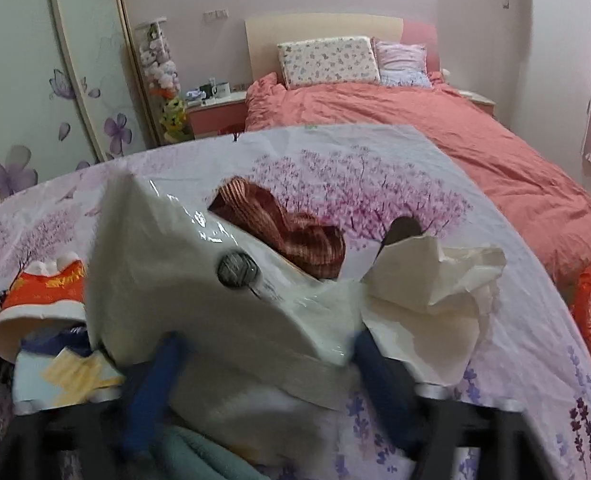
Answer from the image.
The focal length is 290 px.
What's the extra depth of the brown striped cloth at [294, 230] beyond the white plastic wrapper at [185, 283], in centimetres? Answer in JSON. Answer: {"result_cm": 4.9}
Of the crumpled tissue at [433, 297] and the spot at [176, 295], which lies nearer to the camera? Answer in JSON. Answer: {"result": "spot at [176, 295]"}
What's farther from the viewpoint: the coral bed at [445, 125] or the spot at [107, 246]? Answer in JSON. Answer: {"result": "coral bed at [445, 125]"}
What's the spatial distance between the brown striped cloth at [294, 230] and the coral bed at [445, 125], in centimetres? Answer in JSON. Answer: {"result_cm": 137.0}
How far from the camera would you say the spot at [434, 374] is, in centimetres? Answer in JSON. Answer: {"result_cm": 11.9}
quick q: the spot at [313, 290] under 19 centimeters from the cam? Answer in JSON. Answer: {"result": true}
